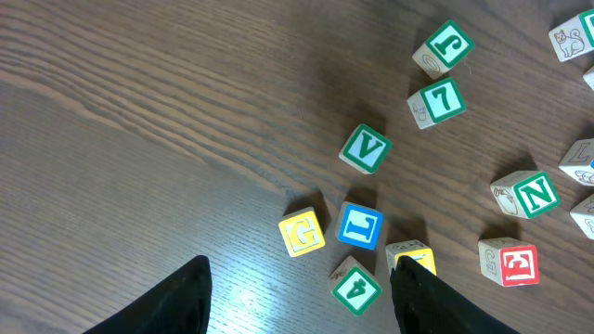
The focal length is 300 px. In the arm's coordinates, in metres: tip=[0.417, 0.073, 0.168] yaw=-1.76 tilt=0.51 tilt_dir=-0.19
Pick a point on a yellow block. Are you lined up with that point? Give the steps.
Yellow block: pixel (302, 233)
Spot straight below the gripper: (297, 219)
Gap right in the picture ≈ 0.003 m
Gap up in the picture ≈ -0.012 m
Picture right, in the arm's axes = (cos(yaw), sin(yaw)) = (cos(-1.76), sin(-1.76)) = (-0.188, -0.982)
Picture up, in the arm's axes = (-sin(yaw), cos(yaw)) = (0.982, -0.188)
Move = gap right · picture right + gap up · picture up = 0.003 · (-0.188, -0.982) + (-0.012) · (0.982, -0.188) = (-0.012, -0.001) m
Goal = tip + move = (0.417, 0.073) + (-0.012, -0.001) = (0.405, 0.072) m
Length of the move = √((-0.012)² + (-0.001)²) = 0.012 m
Lined up (within 0.02 m)? 0.012 < 0.02, so yes
